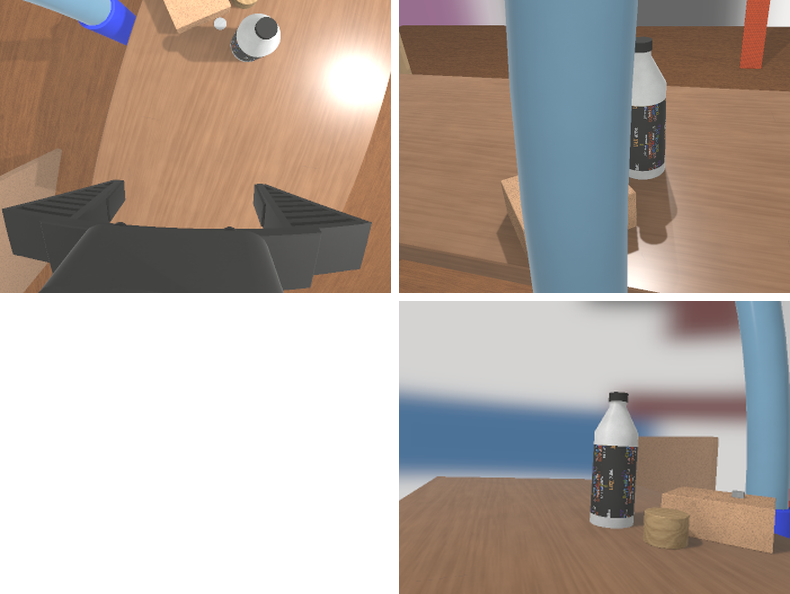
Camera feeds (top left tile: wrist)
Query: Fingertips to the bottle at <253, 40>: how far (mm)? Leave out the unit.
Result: 308
